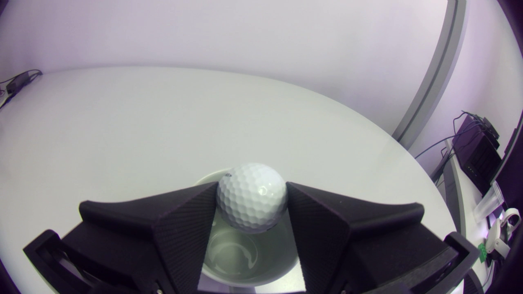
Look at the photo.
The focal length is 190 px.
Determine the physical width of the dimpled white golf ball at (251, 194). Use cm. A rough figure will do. 5 centimetres.
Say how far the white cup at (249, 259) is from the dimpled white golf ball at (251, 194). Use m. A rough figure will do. 0.10 metres.
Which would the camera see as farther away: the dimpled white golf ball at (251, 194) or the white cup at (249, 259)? The white cup.
